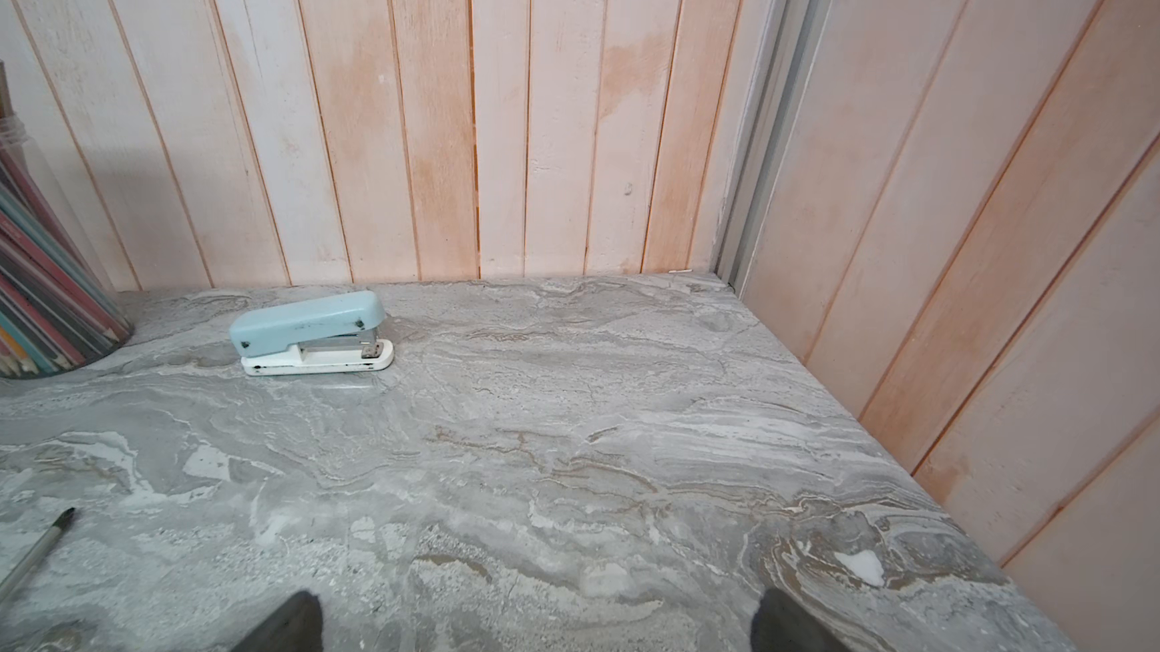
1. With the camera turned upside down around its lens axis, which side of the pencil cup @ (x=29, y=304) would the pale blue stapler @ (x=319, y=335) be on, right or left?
Left
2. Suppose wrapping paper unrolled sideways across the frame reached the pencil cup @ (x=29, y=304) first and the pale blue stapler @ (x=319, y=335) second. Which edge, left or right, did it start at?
Left
